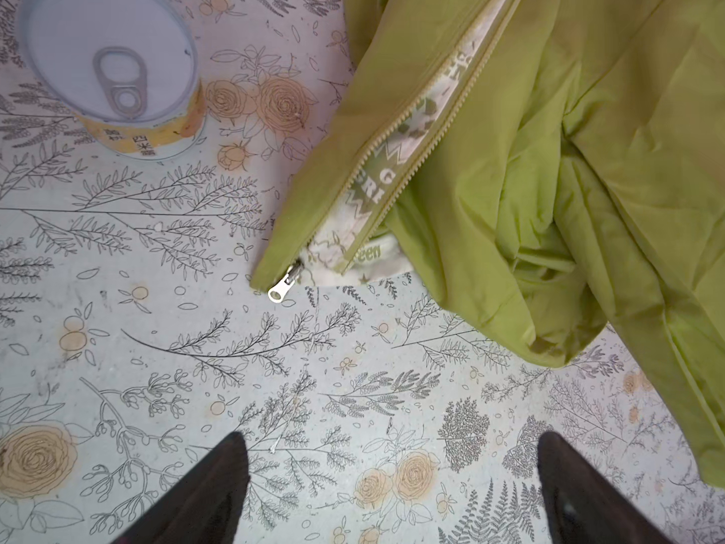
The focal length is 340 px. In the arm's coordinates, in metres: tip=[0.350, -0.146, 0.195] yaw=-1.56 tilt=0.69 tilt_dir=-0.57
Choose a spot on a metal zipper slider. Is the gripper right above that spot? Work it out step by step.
Metal zipper slider: at (276, 293)
Going straight down, the gripper lands at: (291, 351)
Gap right in the image ≈ -0.013 m
Gap up in the image ≈ 0.041 m
Image right, in the arm's axes = (cos(yaw), sin(yaw)) = (cos(-1.56), sin(-1.56)) = (0.011, -1.000)
Image up, in the arm's axes = (-sin(yaw), cos(yaw)) = (1.000, 0.011)
Move = gap right × image right + gap up × image up = -0.013 × (0.011, -1.000) + 0.041 × (1.000, 0.011) = (0.041, 0.013) m
Goal = tip + move = (0.350, -0.146) + (0.041, 0.013) = (0.391, -0.133) m
Distance to move = √(0.041² + 0.013²) = 0.043 m
Lined up (within 0.02 m)? 0.043 ≥ 0.02, so no
